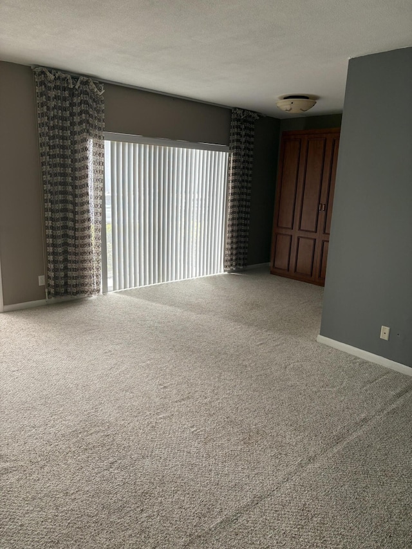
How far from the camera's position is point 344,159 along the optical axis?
3.60m

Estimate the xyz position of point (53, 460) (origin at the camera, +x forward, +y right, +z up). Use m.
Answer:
(2.24, -0.81, -0.99)

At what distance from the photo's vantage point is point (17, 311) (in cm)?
451

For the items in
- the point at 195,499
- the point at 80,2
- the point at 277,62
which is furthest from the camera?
the point at 277,62

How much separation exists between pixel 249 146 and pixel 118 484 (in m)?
5.33

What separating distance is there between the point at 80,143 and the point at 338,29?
2872mm

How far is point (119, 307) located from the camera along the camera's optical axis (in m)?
4.75

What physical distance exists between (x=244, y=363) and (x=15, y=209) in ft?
9.26

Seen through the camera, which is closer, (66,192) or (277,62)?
(277,62)

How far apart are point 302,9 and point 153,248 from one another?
3.57 m

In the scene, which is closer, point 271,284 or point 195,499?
point 195,499

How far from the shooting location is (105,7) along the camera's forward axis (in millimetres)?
2576

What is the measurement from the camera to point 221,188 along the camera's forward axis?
6.28 metres

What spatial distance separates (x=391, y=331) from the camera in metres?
3.49

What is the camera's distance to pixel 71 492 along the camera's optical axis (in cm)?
202

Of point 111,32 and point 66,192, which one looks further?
point 66,192

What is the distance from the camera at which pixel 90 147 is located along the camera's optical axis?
4676 mm

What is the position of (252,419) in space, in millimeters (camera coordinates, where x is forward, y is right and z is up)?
(2689, 300, -935)

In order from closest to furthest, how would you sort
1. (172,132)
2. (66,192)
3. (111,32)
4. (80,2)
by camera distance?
(80,2)
(111,32)
(66,192)
(172,132)

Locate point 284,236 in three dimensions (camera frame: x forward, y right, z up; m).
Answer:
(6.56, 1.24, 0.60)

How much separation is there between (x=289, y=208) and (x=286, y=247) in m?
0.60

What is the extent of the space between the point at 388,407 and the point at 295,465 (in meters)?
1.01

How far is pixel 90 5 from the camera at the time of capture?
8.39ft
